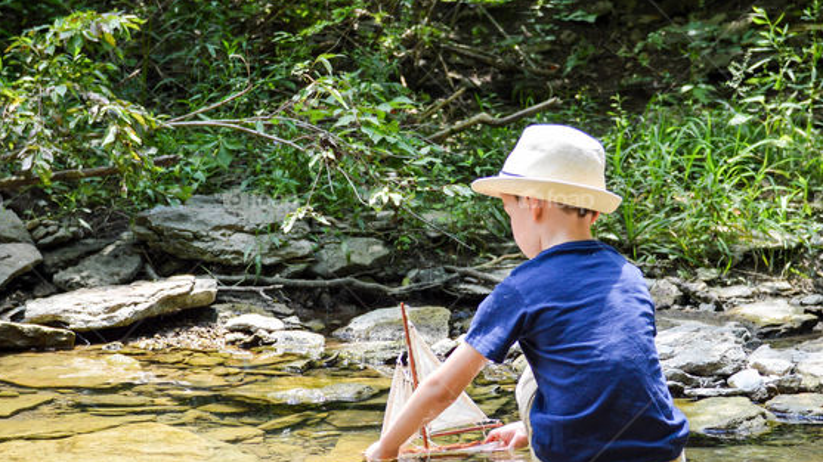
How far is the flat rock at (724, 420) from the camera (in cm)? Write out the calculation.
Opposite edges: (686, 417), (772, 418)
True span ≈ 33.0 cm
Span in the image = √((772 − 686)² + (418 − 417)²) = 86 px
Focal length ≈ 970 px
Depth = focal length × true span / span in the image = 970 × 33.0 / 86 = 372.2 cm
